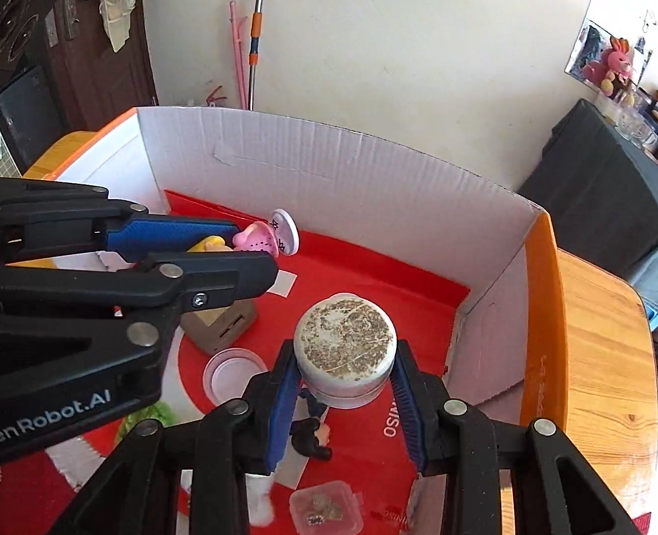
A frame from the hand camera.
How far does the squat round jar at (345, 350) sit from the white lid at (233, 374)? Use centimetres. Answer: Best guess: 11.3 cm.
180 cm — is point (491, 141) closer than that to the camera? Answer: yes
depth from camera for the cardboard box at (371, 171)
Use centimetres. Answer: It's 16.2 cm away.
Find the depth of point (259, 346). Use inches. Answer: Depth: 7.5 in.
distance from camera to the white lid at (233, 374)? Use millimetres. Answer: Roughly 177 mm.
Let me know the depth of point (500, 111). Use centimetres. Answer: Approximately 85.3 cm.
